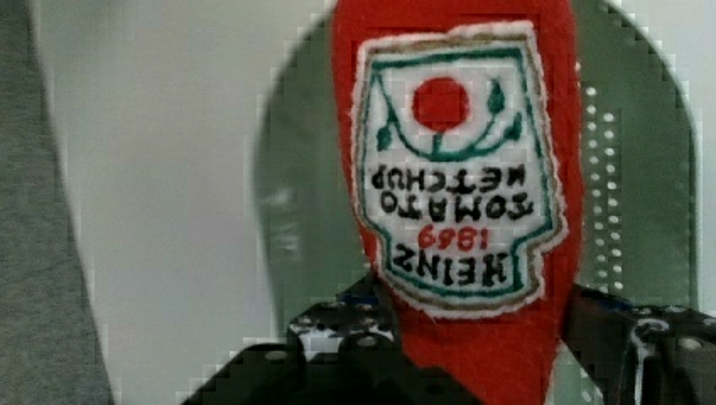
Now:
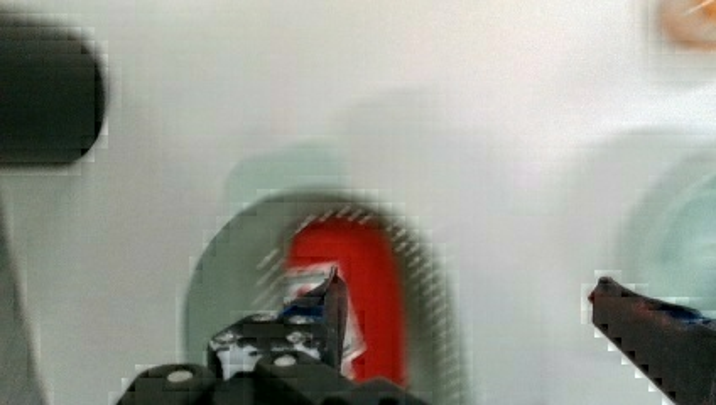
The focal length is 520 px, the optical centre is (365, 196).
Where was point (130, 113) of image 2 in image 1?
out of view
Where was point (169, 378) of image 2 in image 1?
on the gripper
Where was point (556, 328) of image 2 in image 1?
out of view
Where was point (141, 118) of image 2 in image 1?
out of view
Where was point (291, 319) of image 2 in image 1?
on the gripper
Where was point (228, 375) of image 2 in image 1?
on the gripper
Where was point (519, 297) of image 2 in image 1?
out of view
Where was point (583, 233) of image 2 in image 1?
out of view
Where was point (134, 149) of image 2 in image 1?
out of view
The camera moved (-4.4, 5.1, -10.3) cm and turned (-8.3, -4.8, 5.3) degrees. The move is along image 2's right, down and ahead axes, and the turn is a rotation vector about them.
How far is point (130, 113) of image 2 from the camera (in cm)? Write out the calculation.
In image 1: out of view, so can't triangulate
Estimated depth ≈ 31.2 cm
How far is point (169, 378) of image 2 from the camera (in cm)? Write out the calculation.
In image 1: it moves with the camera, so can't triangulate
Estimated depth ≈ 9.5 cm
